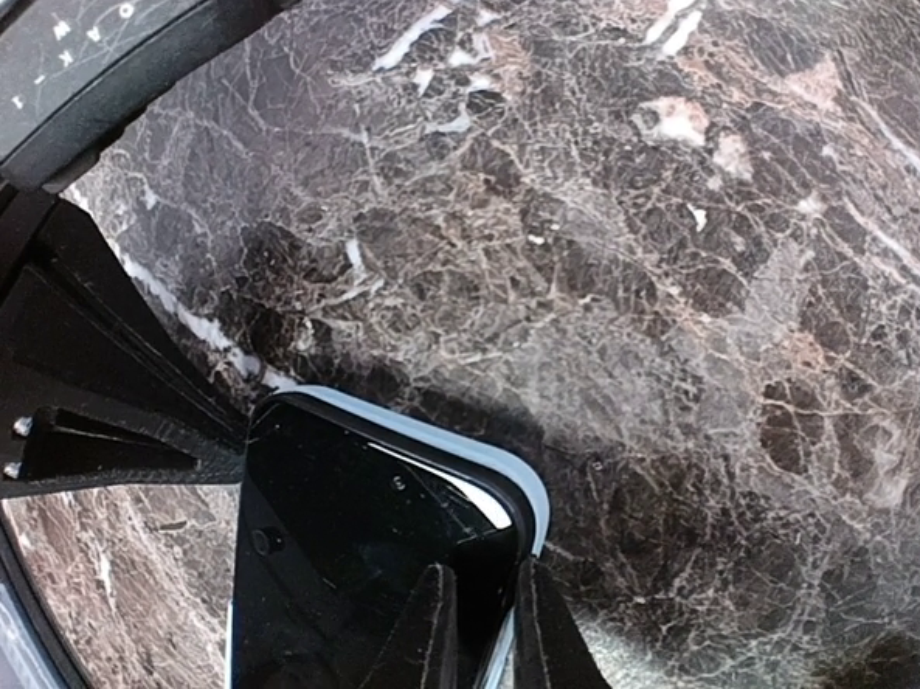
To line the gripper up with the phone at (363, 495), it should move 1.0 inches left and 0.4 inches up.
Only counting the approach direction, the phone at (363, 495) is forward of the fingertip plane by 0.6 inches.
